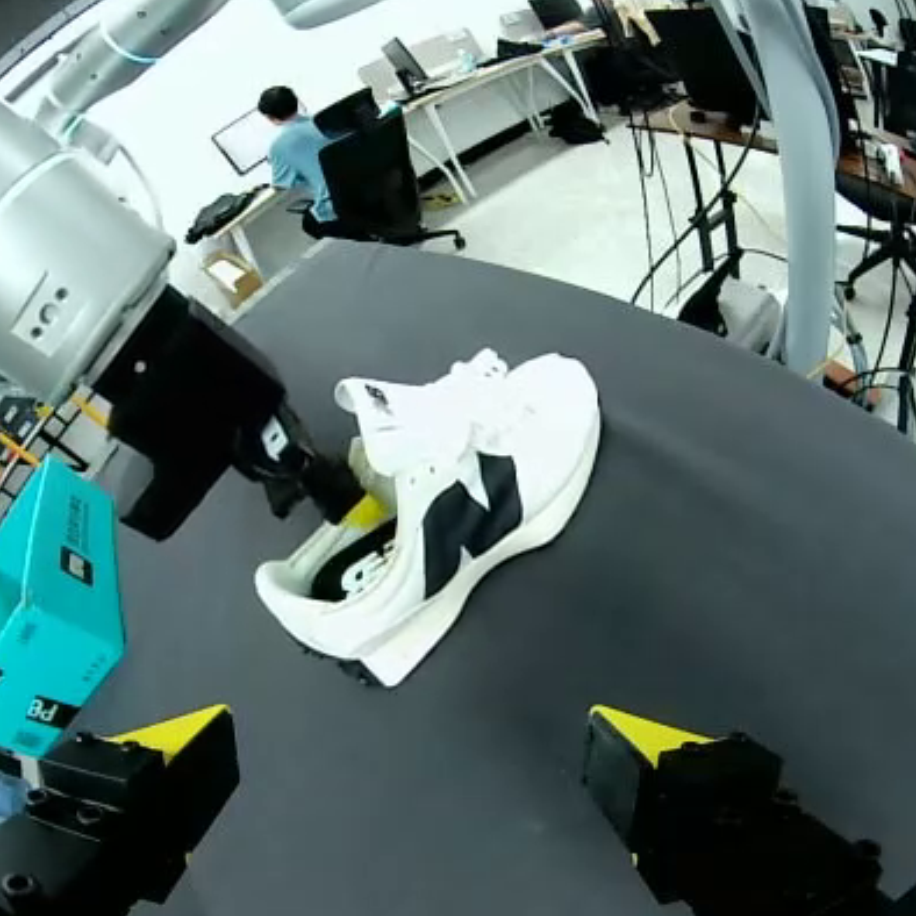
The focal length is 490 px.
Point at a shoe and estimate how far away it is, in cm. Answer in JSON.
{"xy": [475, 459], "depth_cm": 31.2}
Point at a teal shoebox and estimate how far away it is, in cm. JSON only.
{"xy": [47, 635], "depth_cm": 45.1}
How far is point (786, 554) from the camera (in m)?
0.250
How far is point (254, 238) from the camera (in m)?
2.603
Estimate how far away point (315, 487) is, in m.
0.268
